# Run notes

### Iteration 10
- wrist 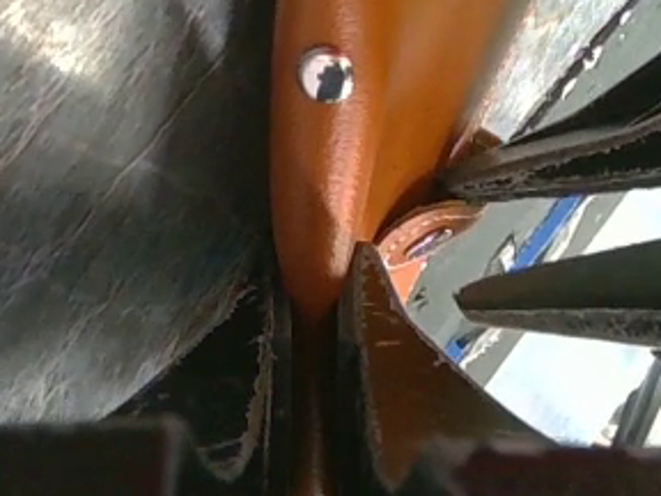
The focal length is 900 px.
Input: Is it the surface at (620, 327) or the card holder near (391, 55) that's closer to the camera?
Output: The card holder near (391, 55).
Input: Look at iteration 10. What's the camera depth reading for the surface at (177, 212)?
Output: 13 centimeters.
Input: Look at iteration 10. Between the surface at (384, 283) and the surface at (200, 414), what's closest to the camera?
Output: The surface at (200, 414).

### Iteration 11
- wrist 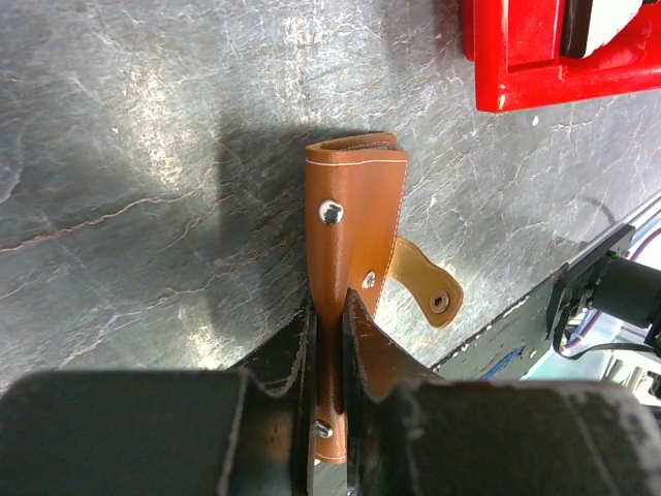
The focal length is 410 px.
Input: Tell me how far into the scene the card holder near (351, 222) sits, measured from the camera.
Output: 11 centimeters.
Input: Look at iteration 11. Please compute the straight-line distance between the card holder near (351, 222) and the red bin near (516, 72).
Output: 9 centimeters.

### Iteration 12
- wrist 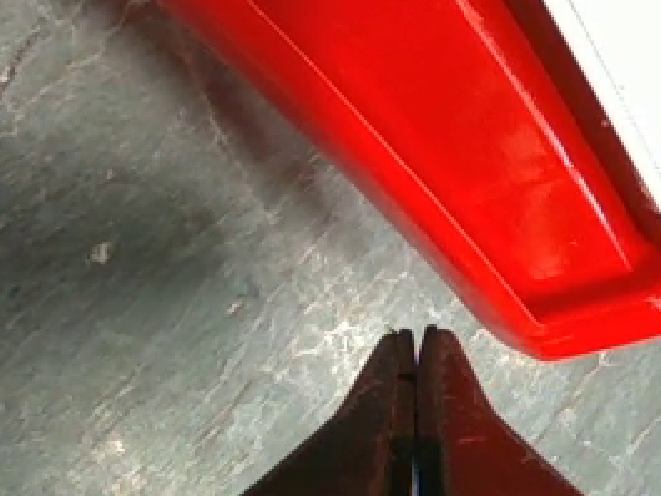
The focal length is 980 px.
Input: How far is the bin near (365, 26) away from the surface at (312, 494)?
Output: 4 centimeters.
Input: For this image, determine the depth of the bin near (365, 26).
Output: 9 centimeters.

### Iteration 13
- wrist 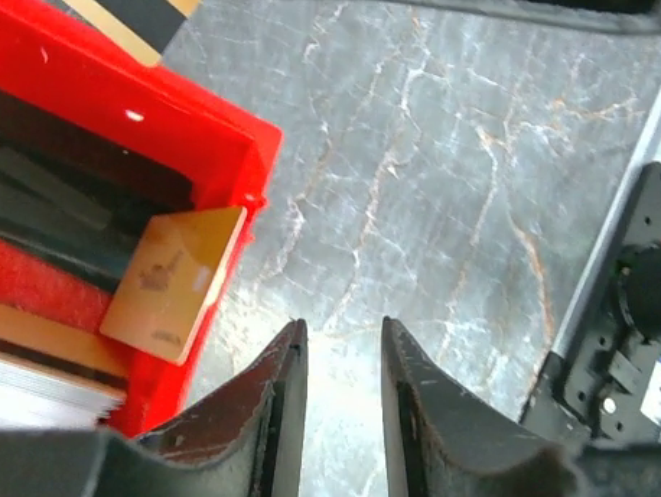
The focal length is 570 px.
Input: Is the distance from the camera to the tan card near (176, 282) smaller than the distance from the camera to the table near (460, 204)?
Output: Yes.
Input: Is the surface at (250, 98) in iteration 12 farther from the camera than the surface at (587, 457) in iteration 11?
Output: Yes.
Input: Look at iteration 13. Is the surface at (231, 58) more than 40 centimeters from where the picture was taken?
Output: No.
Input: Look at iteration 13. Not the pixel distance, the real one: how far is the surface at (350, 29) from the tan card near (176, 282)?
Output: 19 centimeters.
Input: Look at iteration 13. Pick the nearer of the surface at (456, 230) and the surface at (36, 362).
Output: The surface at (36, 362).
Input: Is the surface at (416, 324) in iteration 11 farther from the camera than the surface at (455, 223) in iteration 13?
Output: No.
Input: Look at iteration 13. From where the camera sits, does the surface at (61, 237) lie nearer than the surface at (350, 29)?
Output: Yes.
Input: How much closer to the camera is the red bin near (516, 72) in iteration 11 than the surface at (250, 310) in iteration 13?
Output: 13 centimeters.
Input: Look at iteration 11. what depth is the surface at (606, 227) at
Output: 44 centimeters.
